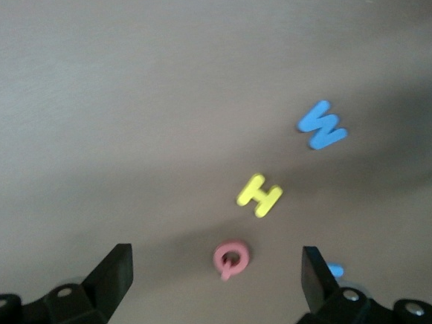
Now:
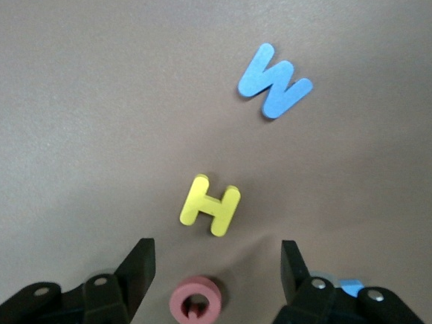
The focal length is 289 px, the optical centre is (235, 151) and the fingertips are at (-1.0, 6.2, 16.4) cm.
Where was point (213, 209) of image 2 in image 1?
[261, 199]
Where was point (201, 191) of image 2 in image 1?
[256, 185]
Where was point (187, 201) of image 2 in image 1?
[244, 189]
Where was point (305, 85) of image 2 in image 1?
[342, 132]
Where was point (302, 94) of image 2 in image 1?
[339, 138]
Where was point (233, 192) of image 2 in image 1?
[277, 190]
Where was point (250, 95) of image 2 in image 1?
[303, 131]
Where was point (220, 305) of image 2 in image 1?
[249, 260]
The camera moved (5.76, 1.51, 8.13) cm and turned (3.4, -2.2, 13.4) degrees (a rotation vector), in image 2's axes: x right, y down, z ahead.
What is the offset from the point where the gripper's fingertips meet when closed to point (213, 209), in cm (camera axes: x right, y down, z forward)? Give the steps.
Same point in image 1: (261, 199)
Lens distortion: small
With the camera's turn undone = (261, 199) rotated by (-3.4, 2.2, -13.4) degrees = (285, 208)
Shift in x = 285 - 213 = 72 px
Pixels from centre = 285 - 235 = 50 px
Depth = (focal length * move right - pixels from centre * move ahead) / shift = (289 * 5.76 - 50 * 8.13) / 72 = (1664.64 - 406.5) / 72 = 1258.14 / 72 = 17.5 cm
Right of the camera = (x - centre x) * depth / focal length = (213 - 235) * 17.5 / 289 = -1.3 cm
Down from the camera = (y - centre y) * depth / focal length = (209 - 151) * 17.5 / 289 = 3.5 cm
Offset = (right, down, depth) - fingertips = (-1.3, 3.5, 17.5) - (-1.0, 6.2, 16.4) = (-0.3, -2.7, 1.1) cm
If I closed now, would that point be between the fingertips? no
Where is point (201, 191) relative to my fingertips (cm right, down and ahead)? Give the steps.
Same point in image 1: (256, 185)
Lens distortion: small
With the camera's turn undone = (256, 185) rotated by (-3.4, 2.2, -13.4) degrees = (277, 195)
Shift in x = 277 - 201 = 76 px
Pixels from centre = 277 - 235 = 42 px
Depth = (focal length * move right - pixels from centre * move ahead) / shift = (289 * 5.76 - 42 * 8.13) / 76 = (1664.64 - 341.46) / 76 = 1323.18 / 76 = 17.4 cm
Right of the camera = (x - centre x) * depth / focal length = (201 - 235) * 17.4 / 289 = -2.0 cm
Down from the camera = (y - centre y) * depth / focal length = (191 - 151) * 17.4 / 289 = 2.4 cm
Offset = (right, down, depth) - fingertips = (-2.0, 2.4, 17.4) - (-1.0, 6.2, 16.4) = (-1.0, -3.8, 1.0) cm
If I closed now, would that point be between the fingertips? no
